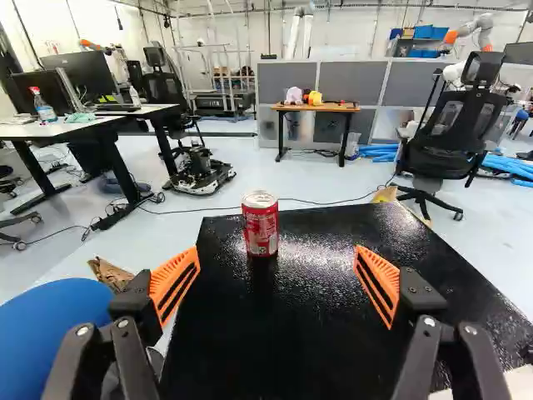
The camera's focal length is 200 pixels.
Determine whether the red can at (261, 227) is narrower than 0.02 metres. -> No.
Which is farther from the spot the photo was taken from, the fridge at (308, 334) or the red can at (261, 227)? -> red can
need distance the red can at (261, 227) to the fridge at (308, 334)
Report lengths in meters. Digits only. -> 0.156
